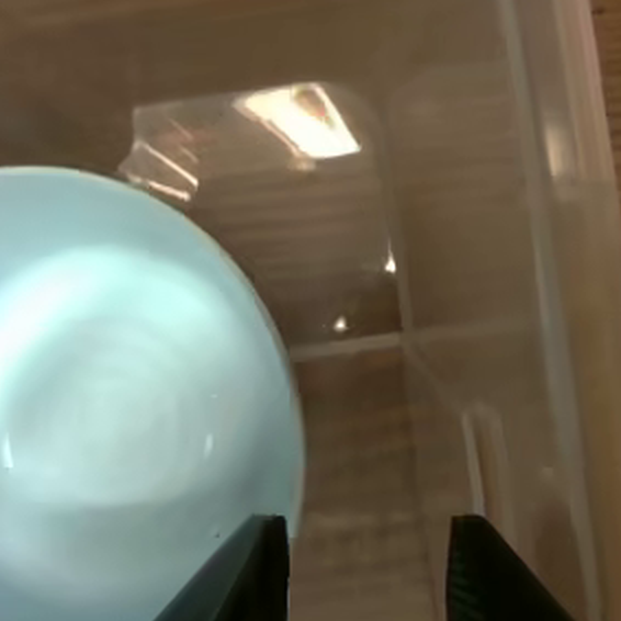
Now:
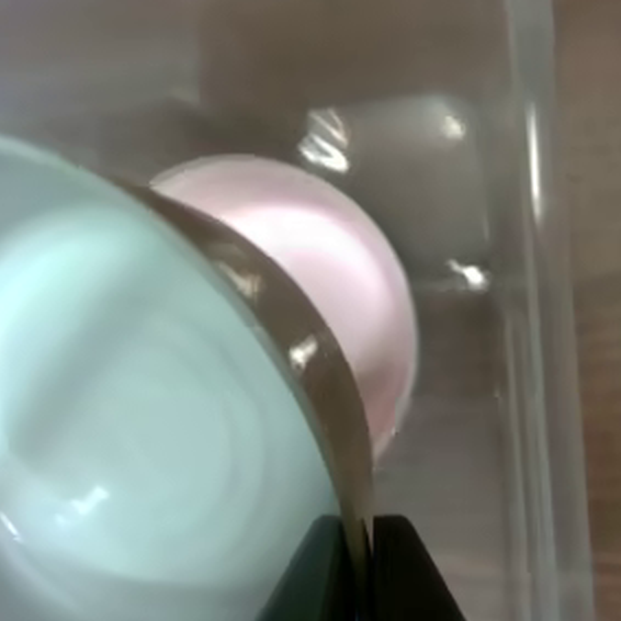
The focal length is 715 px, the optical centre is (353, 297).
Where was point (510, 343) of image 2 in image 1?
[429, 426]
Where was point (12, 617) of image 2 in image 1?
out of view
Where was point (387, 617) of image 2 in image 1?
on the gripper
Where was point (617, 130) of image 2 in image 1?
[553, 123]
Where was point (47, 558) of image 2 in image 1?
out of view
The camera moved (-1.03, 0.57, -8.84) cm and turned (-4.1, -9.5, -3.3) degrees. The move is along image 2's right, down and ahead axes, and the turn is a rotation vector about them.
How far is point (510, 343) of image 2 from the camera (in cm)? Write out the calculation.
In image 1: (429, 426)
Lens distortion: small
Corrected for the turn = (429, 426) rotated by (4.1, 9.5, 3.3) degrees = (544, 385)
Shift in y = 385 - 343 = 42 px
Pixels from centre = 385 - 297 = 88 px
Depth = (focal length × move down - pixels from centre × move ahead) / shift = (715 × 0.57 - 88 × (-8.84)) / 42 = (407.55 - (-777.92)) / 42 = 1185.47 / 42 = 28.2 cm
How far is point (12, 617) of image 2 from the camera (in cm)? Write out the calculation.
In image 1: out of view, so can't triangulate
Depth ≈ 15.4 cm
